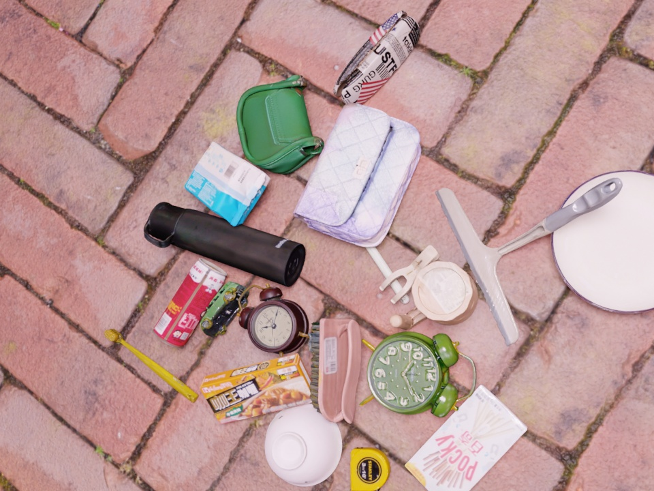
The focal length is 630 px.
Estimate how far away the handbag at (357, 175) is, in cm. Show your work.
Edges: (389, 115), (333, 237)
Actual span across the view ≈ 19.4 cm
Apparent span = √((389 - 333)² + (237 - 115)²) = 134 px
Distance = focal length · actual span / apparent span = 630 · 19.4 / 134 = 91.2 cm
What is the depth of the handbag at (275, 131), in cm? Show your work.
Edges: (261, 84), (288, 174)
Actual span across the view ≈ 14.2 cm
Apparent span = √((288 - 261)² + (174 - 84)²) = 94 px
Distance = focal length · actual span / apparent span = 630 · 14.2 / 94 = 95.2 cm
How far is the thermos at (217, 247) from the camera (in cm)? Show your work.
Edges: (146, 220), (302, 268)
Actual span across the view ≈ 24.7 cm
Apparent span = √((302 - 146)² + (268 - 220)²) = 163 px
Distance = focal length · actual span / apparent span = 630 · 24.7 / 163 = 95.5 cm
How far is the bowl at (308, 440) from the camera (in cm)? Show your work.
Edges: (303, 404), (303, 486)
Actual span across the view ≈ 11.6 cm
Apparent span = 486 - 404 = 82 px
Distance = focal length · actual span / apparent span = 630 · 11.6 / 82 = 89.1 cm
